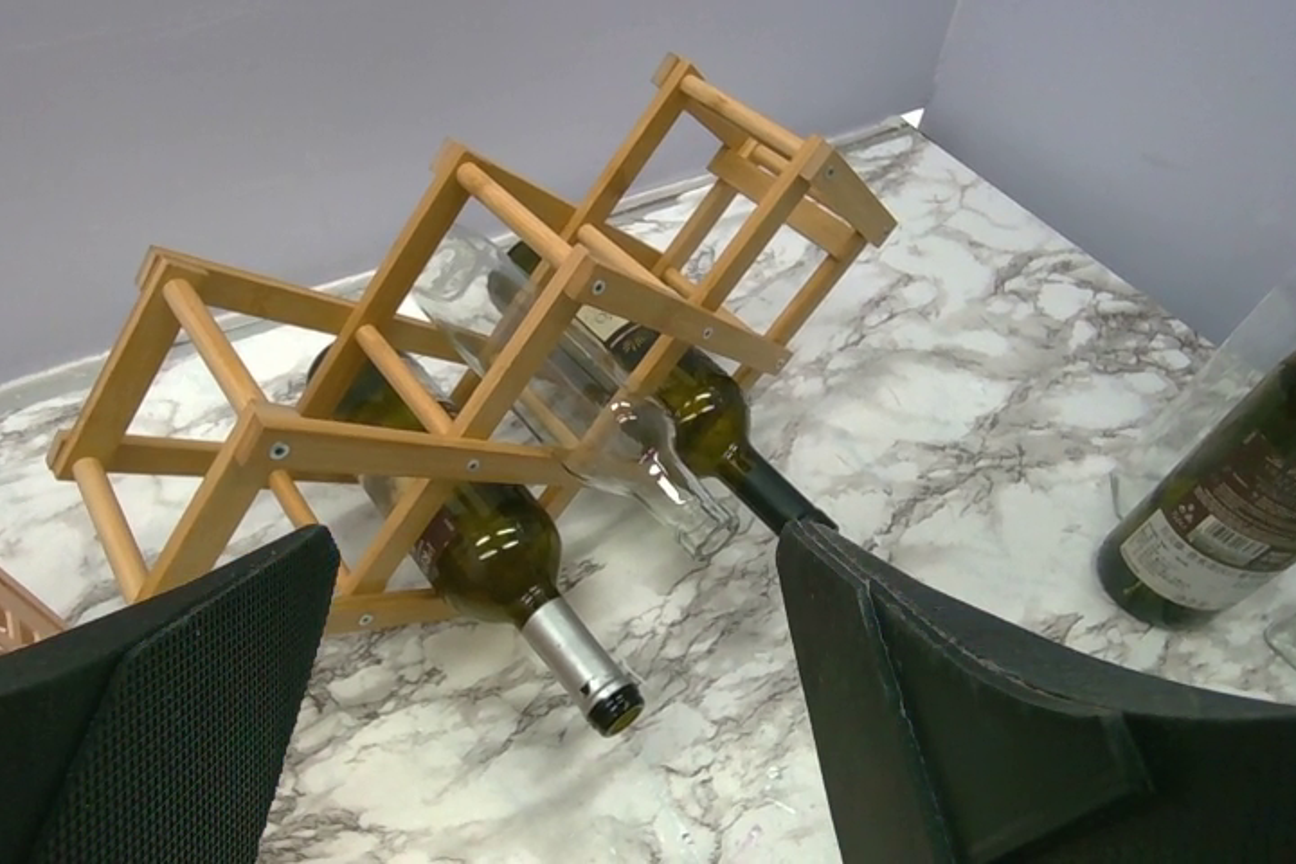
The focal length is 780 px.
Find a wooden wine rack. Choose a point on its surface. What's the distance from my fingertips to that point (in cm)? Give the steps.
Where the fingertips would meet: at (556, 540), depth ≈ 14.9 cm
Wooden wine rack: at (605, 270), depth ≈ 34.4 cm
Ahead = object depth − fingertip depth = 34.4 − 14.9 = 19.5 cm
Right of the fingertips ≈ 1.2 cm
Down from the fingertips ≈ -9.4 cm
Distance = √(ahead² + right² + down²) = √(19.5² + 1.2² + (-9.4)²) = 21.7 cm
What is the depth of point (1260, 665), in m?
0.473
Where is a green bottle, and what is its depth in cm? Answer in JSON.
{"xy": [701, 395], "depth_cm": 46.8}
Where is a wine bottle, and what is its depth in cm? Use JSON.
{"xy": [1246, 504], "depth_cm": 39.8}
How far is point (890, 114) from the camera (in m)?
0.868
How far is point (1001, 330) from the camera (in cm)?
65.7
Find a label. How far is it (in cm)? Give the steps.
Pixel: (1214, 544)
Edges: (1201, 481), (1276, 573)
Span in the image = √((1276 − 1201)² + (573 − 481)²) = 119 px
Real span ≈ 6.5 cm
Distance = focal length × real span / span in the image = 780 × 6.5 / 119 = 42.6 cm
